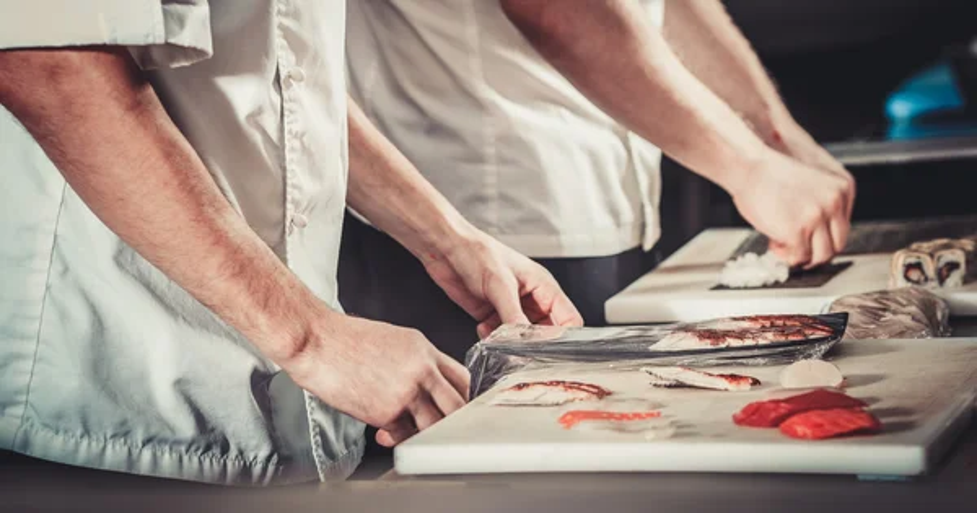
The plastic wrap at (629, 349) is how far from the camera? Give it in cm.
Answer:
151.3 cm
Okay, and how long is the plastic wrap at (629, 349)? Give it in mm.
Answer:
271 mm
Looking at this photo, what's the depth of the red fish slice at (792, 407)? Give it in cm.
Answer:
129.3 cm
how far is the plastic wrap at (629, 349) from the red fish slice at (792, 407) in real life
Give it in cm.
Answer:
23.7 cm
